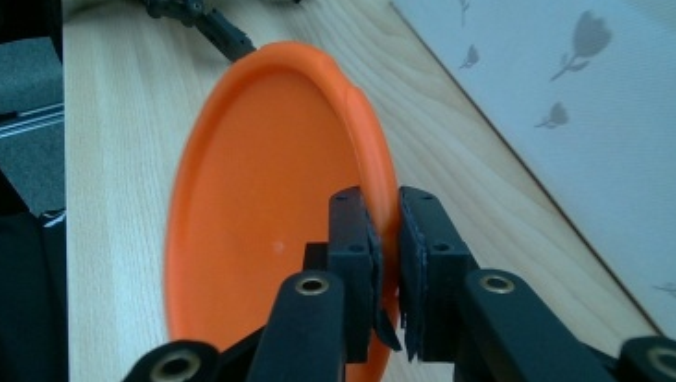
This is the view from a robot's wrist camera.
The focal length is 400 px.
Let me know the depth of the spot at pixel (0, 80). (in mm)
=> About 1249 mm
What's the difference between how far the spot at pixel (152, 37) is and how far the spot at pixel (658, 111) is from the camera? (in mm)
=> About 180 mm
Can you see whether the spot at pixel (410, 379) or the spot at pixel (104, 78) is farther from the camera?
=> The spot at pixel (104, 78)
